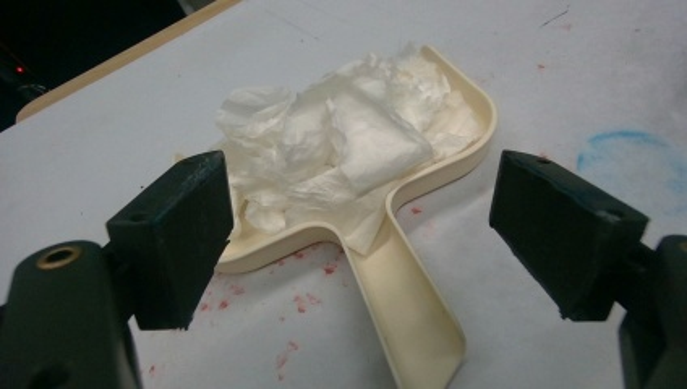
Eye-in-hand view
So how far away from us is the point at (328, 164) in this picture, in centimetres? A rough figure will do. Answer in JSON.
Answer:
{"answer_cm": 16}
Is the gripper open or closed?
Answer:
It is open.
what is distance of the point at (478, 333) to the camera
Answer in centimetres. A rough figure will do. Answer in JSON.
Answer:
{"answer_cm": 13}
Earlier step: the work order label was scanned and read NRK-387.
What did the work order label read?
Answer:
NRK-387
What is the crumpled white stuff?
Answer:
Crumpled tissues or paper towels.
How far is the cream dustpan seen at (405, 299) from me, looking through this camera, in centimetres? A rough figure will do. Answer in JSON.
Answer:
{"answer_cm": 15}
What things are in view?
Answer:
A cream dustpan holding crumpled white tissues sits on a white surface with red and blue marks, between dark gripper fingers.
